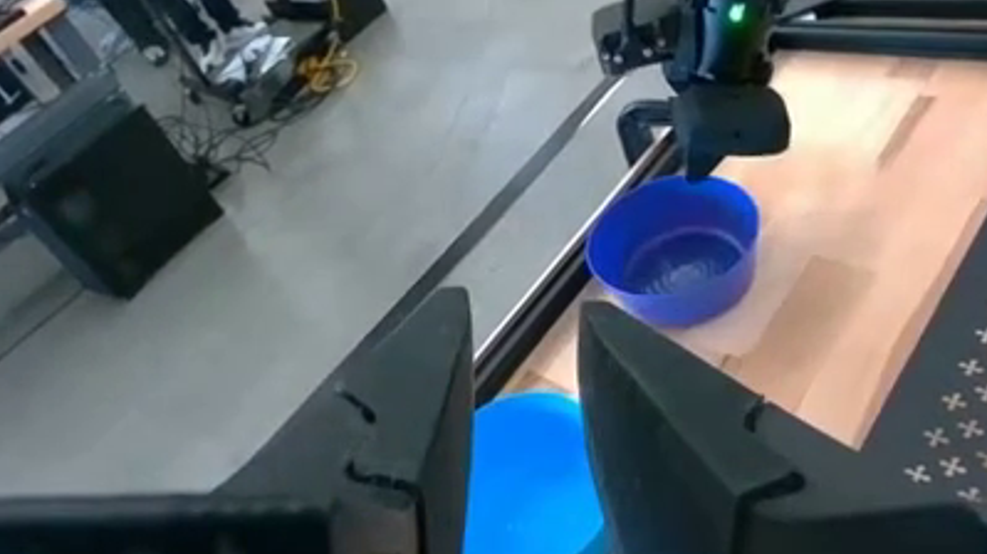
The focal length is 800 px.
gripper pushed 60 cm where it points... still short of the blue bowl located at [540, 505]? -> No.
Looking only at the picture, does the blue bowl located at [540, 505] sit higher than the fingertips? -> No.
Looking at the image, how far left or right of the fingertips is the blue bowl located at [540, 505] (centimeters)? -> Right: 4.2 cm.
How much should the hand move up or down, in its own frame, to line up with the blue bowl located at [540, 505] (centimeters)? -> Down: 29.0 cm.
